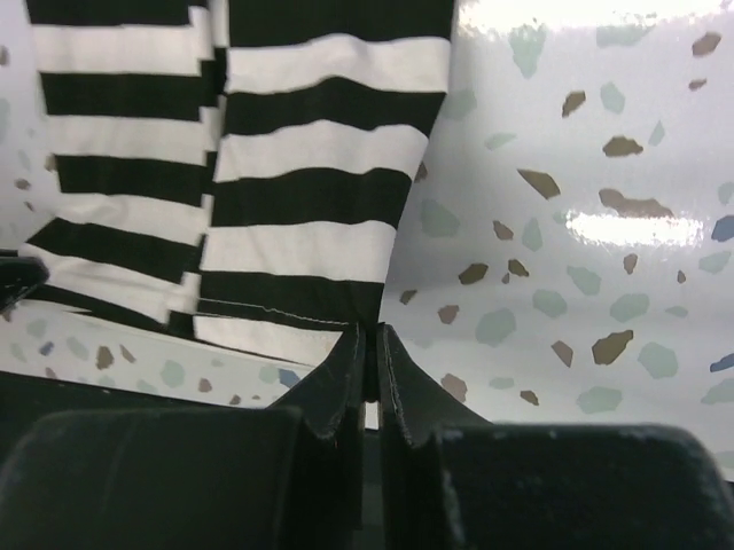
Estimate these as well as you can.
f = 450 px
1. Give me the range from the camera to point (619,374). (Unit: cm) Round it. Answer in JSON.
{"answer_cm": 20}
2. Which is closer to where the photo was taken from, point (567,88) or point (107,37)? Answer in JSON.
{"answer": "point (567,88)"}
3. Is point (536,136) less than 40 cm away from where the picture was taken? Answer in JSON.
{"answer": true}
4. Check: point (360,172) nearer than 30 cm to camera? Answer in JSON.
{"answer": true}
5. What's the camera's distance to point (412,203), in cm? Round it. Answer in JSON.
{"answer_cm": 20}
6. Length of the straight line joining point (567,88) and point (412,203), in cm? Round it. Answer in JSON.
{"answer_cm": 7}
